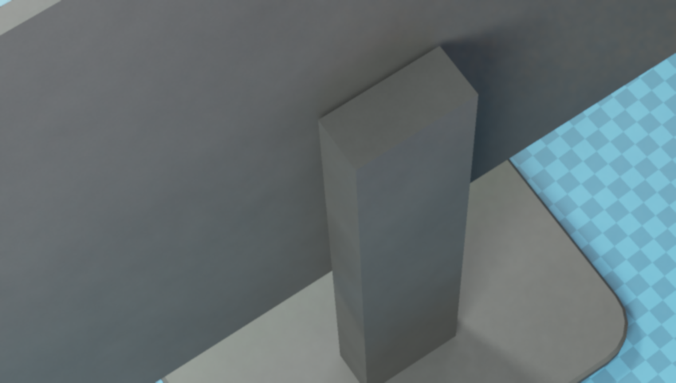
### What's the z-distance of the spot at (484, 351) from the camera? In centimeters, please. Use a full sentence.
From where the picture was taken, the spot at (484, 351) is about 89cm away.

### Calculate the distance from the spot at (299, 94) to the spot at (84, 317). In centimeters, please. Use a full sentence.
The estimated distance from the spot at (84, 317) to the spot at (299, 94) is 13cm.

### Seen from the camera, which is farther off, the spot at (545, 378) or the spot at (371, 258)? Use a full sentence.
Of the spot at (545, 378) and the spot at (371, 258), the more distant from the viewpoint is the spot at (545, 378).

### I'd like the distance from the camera to the spot at (84, 317). In centimeters, please. Use a full sentence.
From the look of it, the spot at (84, 317) is 66cm from the camera.

